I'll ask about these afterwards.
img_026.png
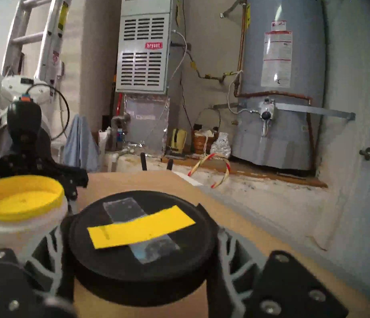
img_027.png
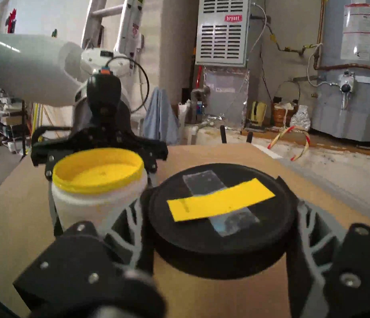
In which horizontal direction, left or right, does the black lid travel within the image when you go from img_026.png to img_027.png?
right
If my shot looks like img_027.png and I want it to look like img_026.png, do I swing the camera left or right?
right
